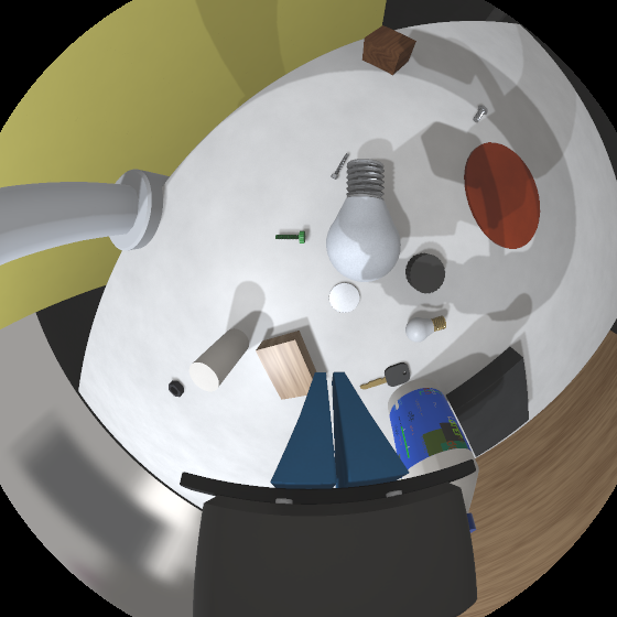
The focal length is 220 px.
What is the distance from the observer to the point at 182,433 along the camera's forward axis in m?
0.286

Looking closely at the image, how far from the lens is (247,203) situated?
0.541 ft

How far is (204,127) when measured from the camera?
1.305 feet

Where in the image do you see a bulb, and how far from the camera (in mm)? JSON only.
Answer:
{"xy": [364, 226], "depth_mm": 116}

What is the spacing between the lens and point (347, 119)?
131mm

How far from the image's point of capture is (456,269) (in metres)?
0.158

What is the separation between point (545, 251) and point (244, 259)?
312 millimetres

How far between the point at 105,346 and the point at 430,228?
470 mm

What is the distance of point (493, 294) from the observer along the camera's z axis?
158 millimetres

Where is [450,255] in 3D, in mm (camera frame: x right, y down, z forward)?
(118, -45, 155)

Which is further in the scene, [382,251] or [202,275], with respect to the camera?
[202,275]

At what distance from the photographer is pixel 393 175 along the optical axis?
5.62 inches

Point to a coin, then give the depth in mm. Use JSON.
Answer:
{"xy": [344, 298], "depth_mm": 178}

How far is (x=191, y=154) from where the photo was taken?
0.154 m

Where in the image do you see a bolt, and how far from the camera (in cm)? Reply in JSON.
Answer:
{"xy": [293, 237], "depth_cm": 16.4}

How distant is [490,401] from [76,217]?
1.352ft

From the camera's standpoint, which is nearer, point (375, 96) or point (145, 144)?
point (375, 96)

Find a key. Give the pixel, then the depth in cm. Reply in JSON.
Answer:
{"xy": [391, 376], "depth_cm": 19.4}

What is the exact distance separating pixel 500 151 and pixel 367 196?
0.526ft

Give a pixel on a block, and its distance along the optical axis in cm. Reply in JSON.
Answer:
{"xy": [288, 364], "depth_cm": 18.4}

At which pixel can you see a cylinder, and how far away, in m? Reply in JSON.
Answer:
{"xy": [218, 359], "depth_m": 0.155}

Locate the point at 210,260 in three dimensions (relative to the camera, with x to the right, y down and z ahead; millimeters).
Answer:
(-89, -44, 185)
